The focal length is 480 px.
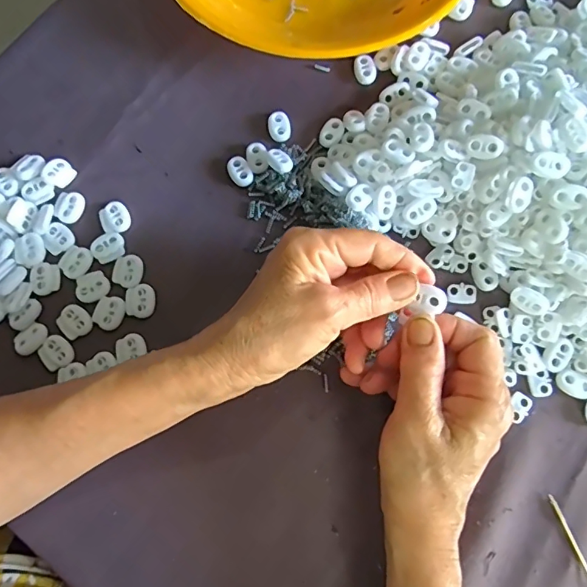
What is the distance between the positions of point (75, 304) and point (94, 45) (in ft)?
0.651

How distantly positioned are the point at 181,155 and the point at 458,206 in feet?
0.641

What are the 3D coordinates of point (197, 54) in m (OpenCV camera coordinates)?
(-0.072, -0.179, 0.362)

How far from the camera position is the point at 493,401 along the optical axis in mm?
232

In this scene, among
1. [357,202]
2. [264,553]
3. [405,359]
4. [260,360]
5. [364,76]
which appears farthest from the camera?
[364,76]

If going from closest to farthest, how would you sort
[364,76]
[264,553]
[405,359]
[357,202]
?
1. [405,359]
2. [264,553]
3. [357,202]
4. [364,76]

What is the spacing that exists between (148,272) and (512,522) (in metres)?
0.271

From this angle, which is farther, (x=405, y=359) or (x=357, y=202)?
(x=357, y=202)

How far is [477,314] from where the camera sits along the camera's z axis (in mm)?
314

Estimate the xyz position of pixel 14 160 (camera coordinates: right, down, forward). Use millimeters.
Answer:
(-198, -94, 343)

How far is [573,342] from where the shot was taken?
30.1 cm

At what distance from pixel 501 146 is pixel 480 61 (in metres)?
0.087

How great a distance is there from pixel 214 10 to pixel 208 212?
0.471 ft

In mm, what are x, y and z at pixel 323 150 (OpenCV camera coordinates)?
(21, -101, 340)

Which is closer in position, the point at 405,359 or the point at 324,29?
the point at 405,359

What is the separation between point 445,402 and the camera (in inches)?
9.64

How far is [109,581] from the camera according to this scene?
0.287m

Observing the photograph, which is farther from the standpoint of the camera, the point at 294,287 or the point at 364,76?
the point at 364,76

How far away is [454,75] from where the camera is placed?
0.341 meters

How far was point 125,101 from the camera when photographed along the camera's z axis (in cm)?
35.3

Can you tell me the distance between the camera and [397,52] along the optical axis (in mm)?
349

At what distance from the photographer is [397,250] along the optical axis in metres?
0.250

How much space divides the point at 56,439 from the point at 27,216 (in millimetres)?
160
